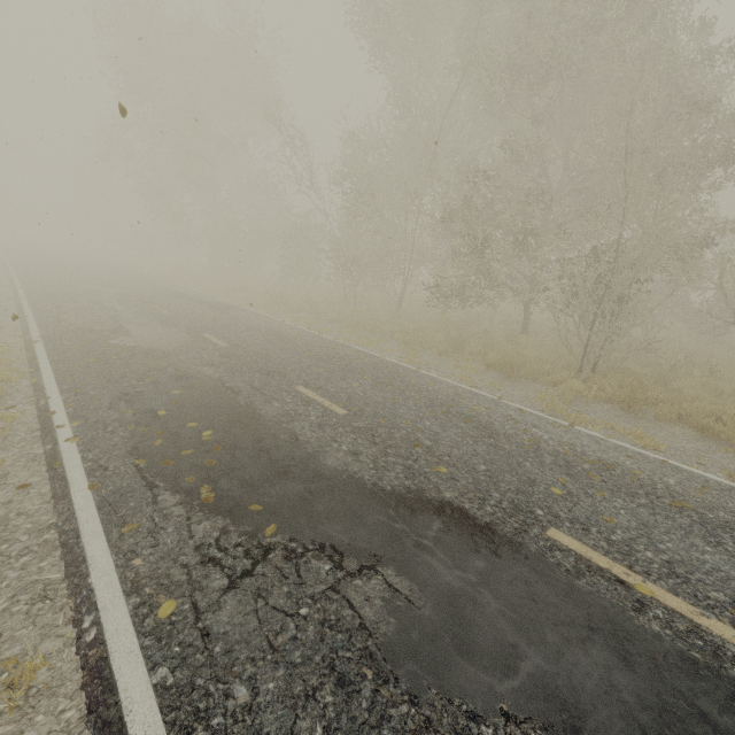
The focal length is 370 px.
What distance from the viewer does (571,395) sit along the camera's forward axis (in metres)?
8.70

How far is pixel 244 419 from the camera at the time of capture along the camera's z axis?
19.1 feet

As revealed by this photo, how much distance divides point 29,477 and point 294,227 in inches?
878

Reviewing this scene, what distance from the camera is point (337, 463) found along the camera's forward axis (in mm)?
4859

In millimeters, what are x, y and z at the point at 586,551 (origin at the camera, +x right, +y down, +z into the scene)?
(2205, 1857, 3703)

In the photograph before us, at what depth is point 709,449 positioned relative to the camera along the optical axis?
698 cm

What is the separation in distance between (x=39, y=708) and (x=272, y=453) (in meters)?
2.95

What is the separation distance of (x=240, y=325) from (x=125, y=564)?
32.5 feet

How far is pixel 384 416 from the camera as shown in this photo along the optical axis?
6402 mm

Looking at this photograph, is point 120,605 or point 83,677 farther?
point 120,605

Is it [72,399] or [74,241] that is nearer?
[72,399]

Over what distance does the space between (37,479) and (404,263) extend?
1672 centimetres

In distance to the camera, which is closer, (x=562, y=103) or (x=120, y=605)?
(x=120, y=605)

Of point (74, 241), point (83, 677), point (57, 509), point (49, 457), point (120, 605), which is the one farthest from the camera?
point (74, 241)

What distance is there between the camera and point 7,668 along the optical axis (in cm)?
245

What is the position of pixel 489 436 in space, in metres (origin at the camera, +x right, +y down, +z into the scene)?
(2.01, 1.14, 6.04)

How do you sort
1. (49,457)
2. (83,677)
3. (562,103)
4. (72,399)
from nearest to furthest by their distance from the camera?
(83,677) < (49,457) < (72,399) < (562,103)

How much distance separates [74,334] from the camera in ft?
32.0

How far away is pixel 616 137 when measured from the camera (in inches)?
364

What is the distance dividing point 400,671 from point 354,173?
18.8 meters

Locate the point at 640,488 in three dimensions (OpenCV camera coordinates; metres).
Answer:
(3.71, 1.65, 5.00)

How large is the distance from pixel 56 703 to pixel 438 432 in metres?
4.94

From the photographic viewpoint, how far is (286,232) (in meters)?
26.8
